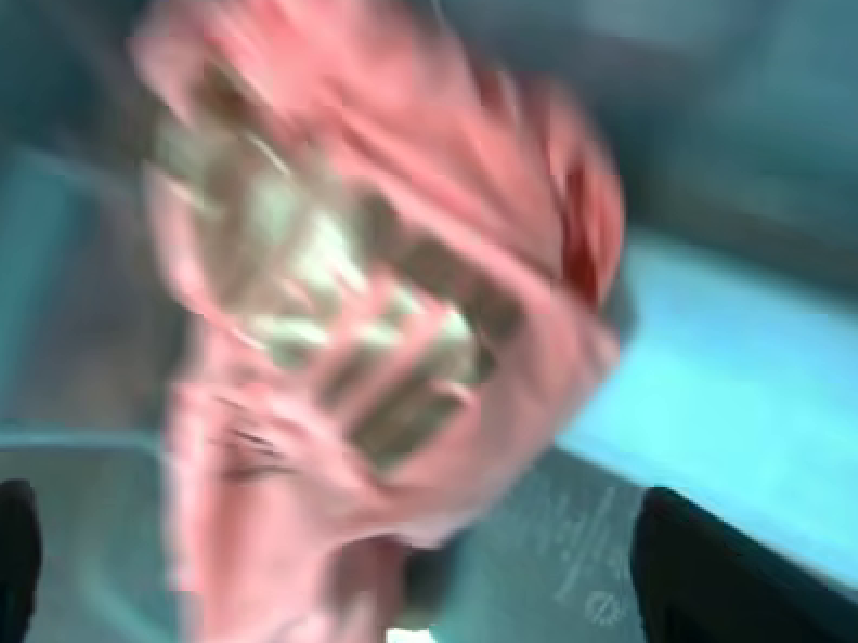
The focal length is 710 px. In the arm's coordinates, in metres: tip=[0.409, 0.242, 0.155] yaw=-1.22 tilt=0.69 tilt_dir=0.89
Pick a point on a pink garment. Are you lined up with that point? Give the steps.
Pink garment: at (365, 351)
Spot straight below the gripper: (501, 459)
Error right in the image: about -0.032 m
Error up in the image: about 0.031 m
Image right, in the arm's axes = (cos(yaw), sin(yaw)) = (cos(-1.22), sin(-1.22)) = (0.344, -0.939)
Image up, in the arm's axes = (-sin(yaw), cos(yaw)) = (0.939, 0.344)
Move = error right * image right + error up * image up = -0.032 * (0.344, -0.939) + 0.031 * (0.939, 0.344) = (0.018, 0.041) m
New position = tip + move = (0.409, 0.242) + (0.018, 0.041) = (0.427, 0.283) m
Distance to move = sqrt(0.018^2 + 0.041^2) = 0.045 m
Lined up (within 0.02 m)? 0.045 >= 0.02, so no
